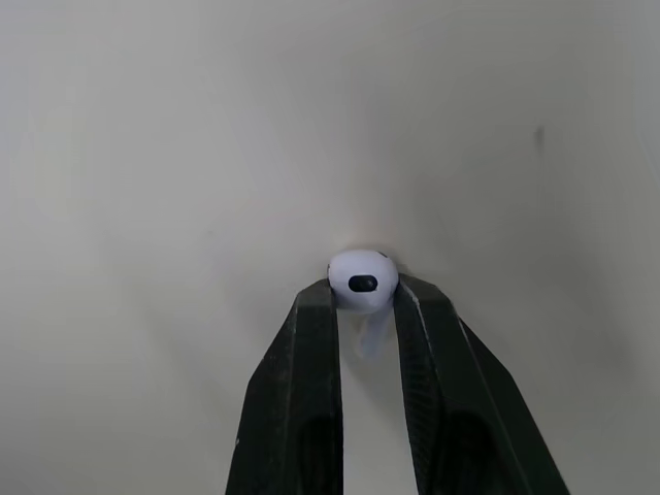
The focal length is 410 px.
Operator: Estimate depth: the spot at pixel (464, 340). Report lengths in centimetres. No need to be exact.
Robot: ~7 centimetres
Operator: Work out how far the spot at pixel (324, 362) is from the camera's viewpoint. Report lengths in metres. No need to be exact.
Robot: ~0.07 metres
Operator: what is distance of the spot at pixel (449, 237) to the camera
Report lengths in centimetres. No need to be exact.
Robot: ~9 centimetres
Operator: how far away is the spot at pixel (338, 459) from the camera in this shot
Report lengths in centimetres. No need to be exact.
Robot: ~6 centimetres
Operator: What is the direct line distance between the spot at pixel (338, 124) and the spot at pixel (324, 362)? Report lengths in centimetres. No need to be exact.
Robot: ~5 centimetres
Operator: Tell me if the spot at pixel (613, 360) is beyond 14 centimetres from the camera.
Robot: No
